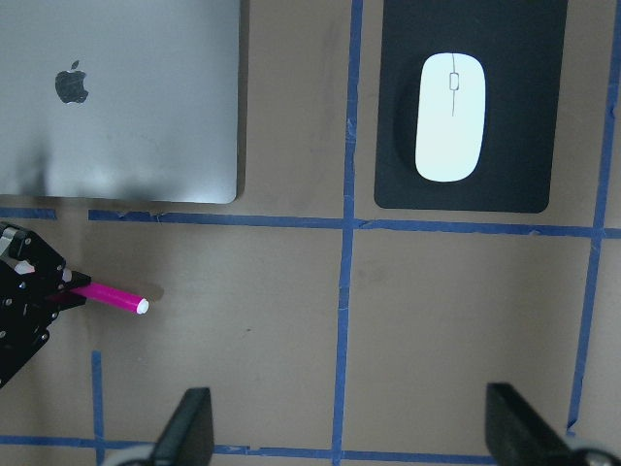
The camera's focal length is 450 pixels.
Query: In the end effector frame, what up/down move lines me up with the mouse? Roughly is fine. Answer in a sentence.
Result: In gripper coordinates, the vertical delta from the gripper's pointing axis to the mouse is 6 inches up.
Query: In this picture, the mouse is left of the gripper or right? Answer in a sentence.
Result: The mouse lies to the gripper's right.
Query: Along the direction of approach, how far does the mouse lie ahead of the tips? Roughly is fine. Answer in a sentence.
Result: For the fingertips to be even with the mouse, the arm must advance 10 inches.
